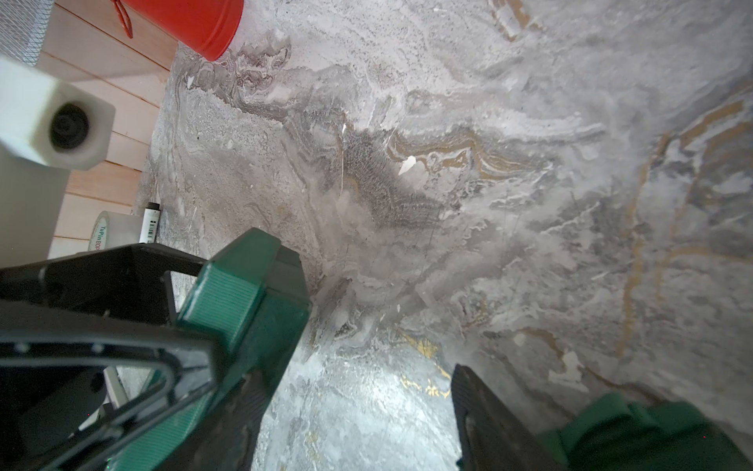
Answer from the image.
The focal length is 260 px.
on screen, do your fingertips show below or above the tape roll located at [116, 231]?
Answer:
below
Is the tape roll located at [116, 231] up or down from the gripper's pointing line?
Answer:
down
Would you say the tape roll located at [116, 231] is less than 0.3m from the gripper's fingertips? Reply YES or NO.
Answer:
NO
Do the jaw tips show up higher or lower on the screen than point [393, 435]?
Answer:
higher
